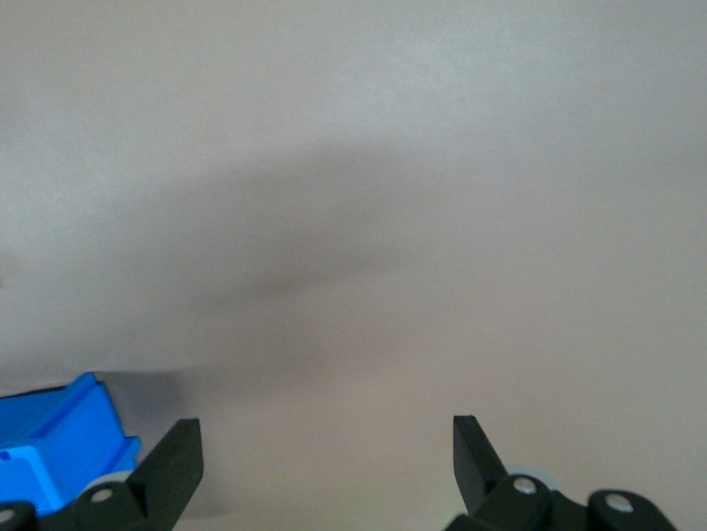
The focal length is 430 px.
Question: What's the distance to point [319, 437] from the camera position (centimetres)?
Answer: It's roughly 62.6 cm from the lens.

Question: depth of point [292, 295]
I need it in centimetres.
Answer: Estimated at 55.7 cm.

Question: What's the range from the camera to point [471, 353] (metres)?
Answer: Around 0.578 m.

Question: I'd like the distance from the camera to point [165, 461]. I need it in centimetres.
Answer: About 12.1 cm from the camera.

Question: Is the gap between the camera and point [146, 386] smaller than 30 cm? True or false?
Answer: False

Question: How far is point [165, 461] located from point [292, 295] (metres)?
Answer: That's roughly 0.437 m.

